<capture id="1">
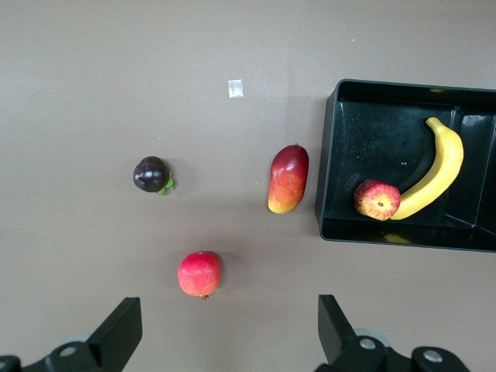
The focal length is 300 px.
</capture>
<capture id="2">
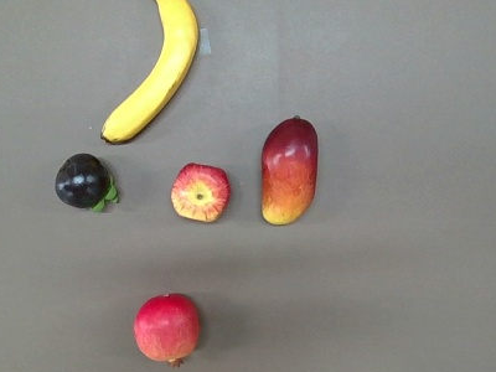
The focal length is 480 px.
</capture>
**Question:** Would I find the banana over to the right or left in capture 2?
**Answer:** left

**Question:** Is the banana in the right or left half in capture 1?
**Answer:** right

